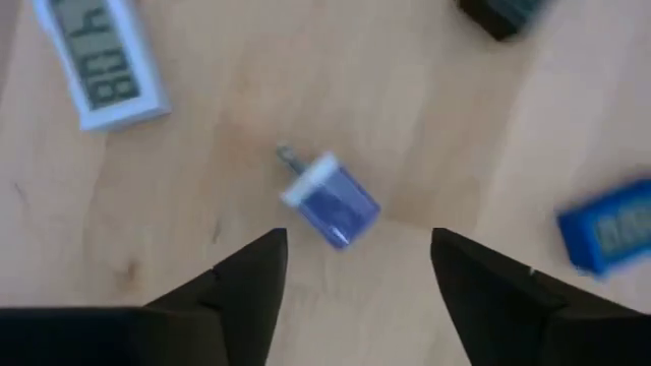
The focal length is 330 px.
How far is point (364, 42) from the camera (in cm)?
15.8
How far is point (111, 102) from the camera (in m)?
0.138
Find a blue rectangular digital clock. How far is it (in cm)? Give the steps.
Pixel: (604, 227)
Endpoints: (600, 197), (627, 259)
Apparent size = √((627 - 600)² + (259 - 197)²) = 68 px
True size ≈ 3.3 cm
Distance from the camera = focal length × true size / apparent size = 330 × 3.3 / 68 = 16.0 cm
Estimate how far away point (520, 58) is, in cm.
16.5
